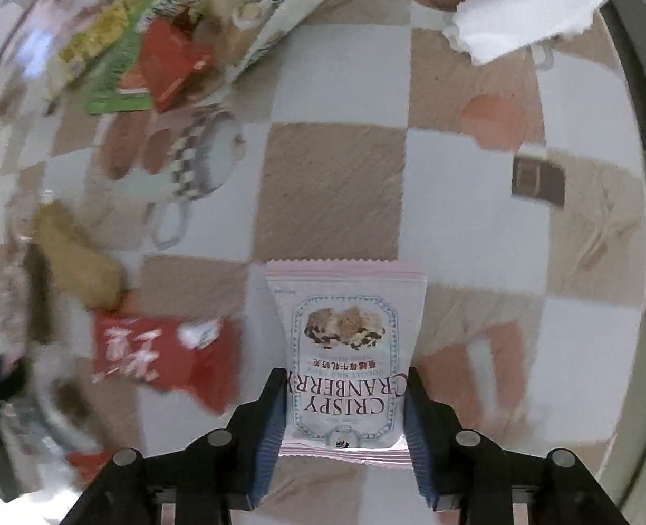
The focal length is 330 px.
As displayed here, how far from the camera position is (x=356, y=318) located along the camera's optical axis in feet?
0.366

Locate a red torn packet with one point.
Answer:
(156,354)

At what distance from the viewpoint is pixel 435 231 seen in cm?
11.4

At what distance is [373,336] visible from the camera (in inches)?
4.33

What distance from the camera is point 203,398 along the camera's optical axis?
0.407 feet

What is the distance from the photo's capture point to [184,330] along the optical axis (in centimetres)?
12.9

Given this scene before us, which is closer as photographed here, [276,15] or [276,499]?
[276,15]

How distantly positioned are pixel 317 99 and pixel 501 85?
0.079 m

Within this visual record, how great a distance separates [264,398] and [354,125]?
0.344 ft

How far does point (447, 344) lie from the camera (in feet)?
0.362

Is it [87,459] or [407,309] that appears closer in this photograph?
[407,309]

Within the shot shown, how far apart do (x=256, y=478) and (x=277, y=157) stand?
0.372 ft

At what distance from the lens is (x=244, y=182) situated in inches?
5.13

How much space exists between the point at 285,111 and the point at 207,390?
0.401ft

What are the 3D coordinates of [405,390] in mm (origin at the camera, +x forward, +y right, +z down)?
(104, 28, 44)

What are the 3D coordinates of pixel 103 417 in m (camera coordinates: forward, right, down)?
(0.147, -0.135, 0.088)

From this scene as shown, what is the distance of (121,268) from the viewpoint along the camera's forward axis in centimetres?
14.4

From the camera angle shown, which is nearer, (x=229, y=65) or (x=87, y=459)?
(x=229, y=65)
